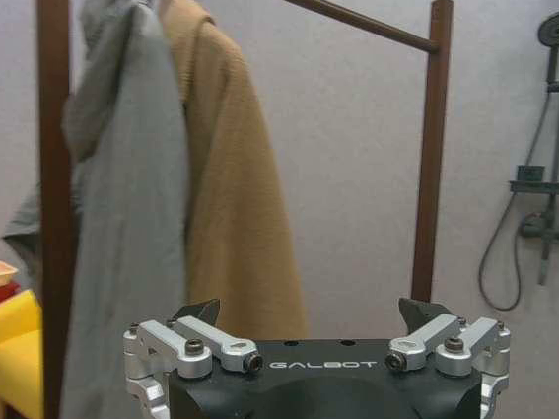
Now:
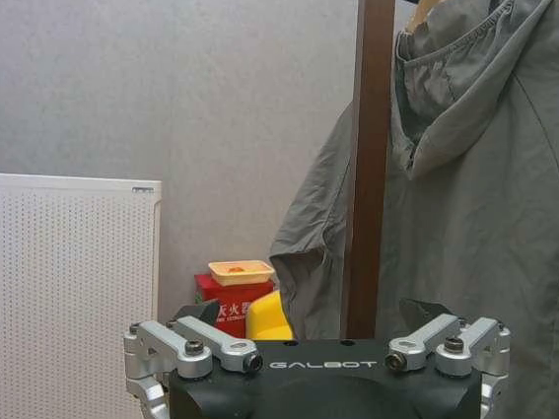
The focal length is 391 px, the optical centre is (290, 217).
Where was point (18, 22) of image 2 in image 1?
out of view
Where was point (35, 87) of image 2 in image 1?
out of view
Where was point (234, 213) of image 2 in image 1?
hidden
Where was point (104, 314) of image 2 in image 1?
out of view
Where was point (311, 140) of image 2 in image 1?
hidden
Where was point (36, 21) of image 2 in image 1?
out of view
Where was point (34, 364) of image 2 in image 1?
out of view
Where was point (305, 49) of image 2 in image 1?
hidden
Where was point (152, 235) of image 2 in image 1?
hidden
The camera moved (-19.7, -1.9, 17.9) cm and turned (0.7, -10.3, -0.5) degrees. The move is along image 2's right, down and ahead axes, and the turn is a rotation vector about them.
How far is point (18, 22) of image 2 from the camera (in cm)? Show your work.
In image 1: out of view, so can't triangulate
Estimated depth ≈ 142.4 cm
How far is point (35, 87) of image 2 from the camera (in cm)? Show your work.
In image 1: out of view, so can't triangulate
Estimated depth ≈ 146.8 cm
